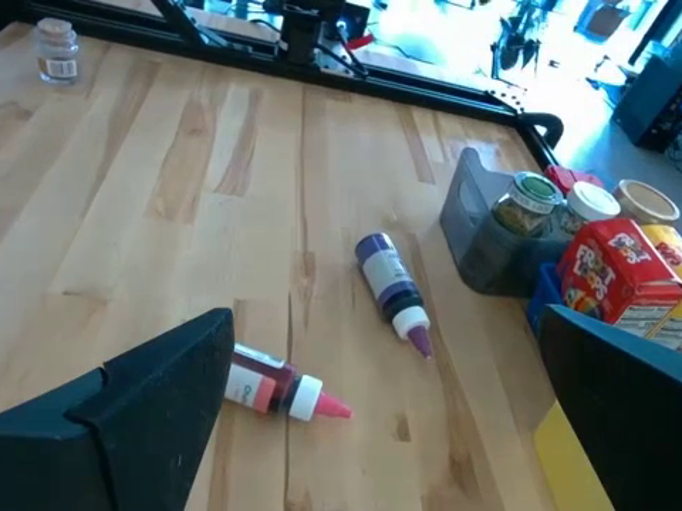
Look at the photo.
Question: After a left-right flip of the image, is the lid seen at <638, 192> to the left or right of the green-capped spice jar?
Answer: Left

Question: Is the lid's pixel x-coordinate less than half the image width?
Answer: No

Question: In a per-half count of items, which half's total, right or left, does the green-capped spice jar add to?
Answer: Right

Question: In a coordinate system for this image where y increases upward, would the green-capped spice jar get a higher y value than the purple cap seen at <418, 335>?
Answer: Yes

